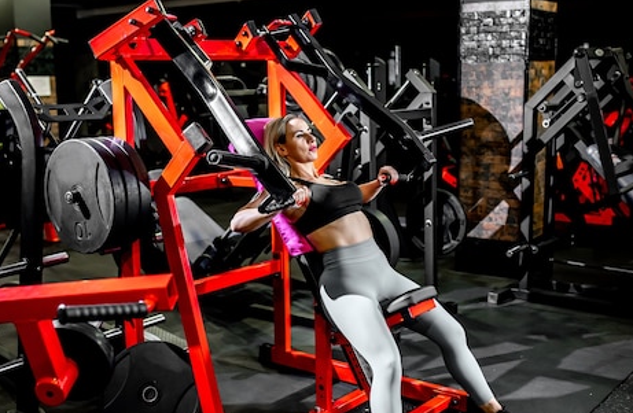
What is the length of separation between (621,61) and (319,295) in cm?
276

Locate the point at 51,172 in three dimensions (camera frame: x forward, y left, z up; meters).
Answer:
(2.99, 1.07, 0.14)

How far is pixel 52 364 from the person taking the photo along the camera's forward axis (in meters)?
2.39

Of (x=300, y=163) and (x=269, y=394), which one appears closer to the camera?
(x=300, y=163)

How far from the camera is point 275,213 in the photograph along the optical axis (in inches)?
97.2

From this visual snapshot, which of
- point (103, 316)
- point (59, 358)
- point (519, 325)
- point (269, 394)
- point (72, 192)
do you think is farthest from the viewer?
point (519, 325)

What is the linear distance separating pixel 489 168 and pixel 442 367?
2.11 meters

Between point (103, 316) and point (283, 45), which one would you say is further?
point (283, 45)

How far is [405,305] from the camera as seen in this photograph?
8.36ft

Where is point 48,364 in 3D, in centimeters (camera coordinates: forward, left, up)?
(240, 88, -52)

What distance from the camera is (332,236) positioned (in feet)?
9.04

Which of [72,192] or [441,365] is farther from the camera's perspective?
[441,365]

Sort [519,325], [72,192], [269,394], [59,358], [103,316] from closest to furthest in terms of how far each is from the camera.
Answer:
[103,316]
[59,358]
[72,192]
[269,394]
[519,325]

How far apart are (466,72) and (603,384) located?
8.94 ft

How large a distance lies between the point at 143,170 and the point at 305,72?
86 centimetres

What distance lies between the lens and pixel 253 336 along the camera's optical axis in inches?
170

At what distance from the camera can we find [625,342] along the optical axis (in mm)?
4106

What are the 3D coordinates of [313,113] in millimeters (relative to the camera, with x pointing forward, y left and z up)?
(3368, 13, 422)

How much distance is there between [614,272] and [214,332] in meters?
2.78

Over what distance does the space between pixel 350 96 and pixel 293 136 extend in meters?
0.39

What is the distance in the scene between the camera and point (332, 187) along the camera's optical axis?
2.81 metres

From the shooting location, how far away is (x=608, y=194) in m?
4.36

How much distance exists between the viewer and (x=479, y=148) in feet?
18.1
